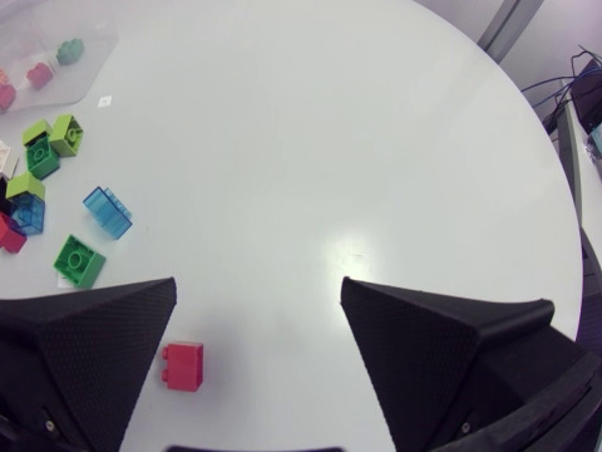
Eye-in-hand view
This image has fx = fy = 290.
(1) What is the direct line distance between pixel column 373, row 11 and the green brick @ column 79, row 263?
Solution: 0.555 m.
(2) What's the depth of pixel column 220, row 206 in this frame?
Solution: 0.225 m.
(3) What's the distance from my viewpoint to the green brick @ column 79, row 263?
Solution: 0.165 m.
(4) How far is pixel column 498, row 192 from me, looking through this camera?
Solution: 0.297 m.
(5) How far off is the red brick @ column 182, row 365 from pixel column 220, row 206?
Solution: 0.127 m.
(6) Need the closer of pixel column 406, row 68 and the red brick @ column 182, row 365 to the camera.
Solution: The red brick @ column 182, row 365.
(7) Which object lies further away from the lens, pixel column 345, row 48 or pixel column 24, row 295?
Solution: Pixel column 345, row 48.
(8) Need depth of pixel column 98, row 196 from the camera.
Solution: 0.176 m.
